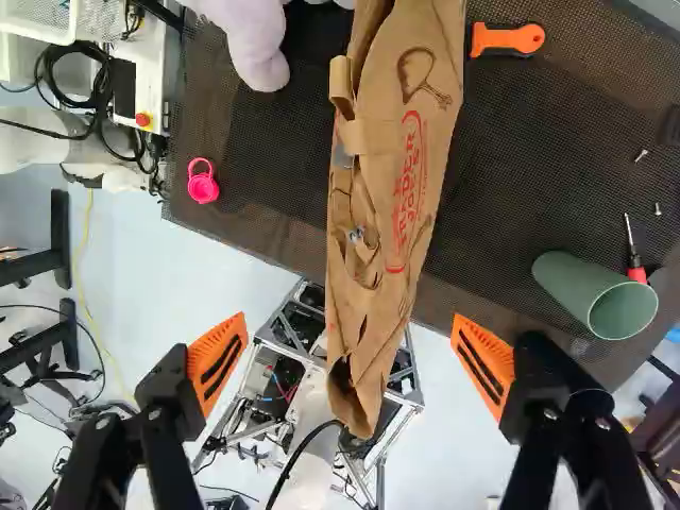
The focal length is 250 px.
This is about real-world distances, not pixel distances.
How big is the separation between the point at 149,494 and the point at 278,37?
3340 mm

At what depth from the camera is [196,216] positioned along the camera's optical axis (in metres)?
0.544

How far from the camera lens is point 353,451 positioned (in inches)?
33.66

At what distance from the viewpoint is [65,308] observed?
1499 mm

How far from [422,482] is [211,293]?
1.844 metres

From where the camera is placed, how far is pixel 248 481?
1933mm

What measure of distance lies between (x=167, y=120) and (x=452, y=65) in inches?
27.08

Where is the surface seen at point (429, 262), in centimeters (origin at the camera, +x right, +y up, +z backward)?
(16.2, 0.4, -51.8)

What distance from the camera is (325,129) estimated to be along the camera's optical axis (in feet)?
1.489

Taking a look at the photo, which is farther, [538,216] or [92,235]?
[92,235]

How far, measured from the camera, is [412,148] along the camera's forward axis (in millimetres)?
302

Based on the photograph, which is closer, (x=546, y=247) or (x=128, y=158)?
(x=546, y=247)

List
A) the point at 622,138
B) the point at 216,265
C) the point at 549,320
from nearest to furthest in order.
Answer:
the point at 622,138
the point at 549,320
the point at 216,265

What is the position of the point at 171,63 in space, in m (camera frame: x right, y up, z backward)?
(-0.418, 0.473, -0.579)

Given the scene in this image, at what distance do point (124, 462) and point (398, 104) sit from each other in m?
0.263

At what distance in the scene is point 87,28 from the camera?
15.11 inches

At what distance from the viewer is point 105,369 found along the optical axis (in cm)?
166.9
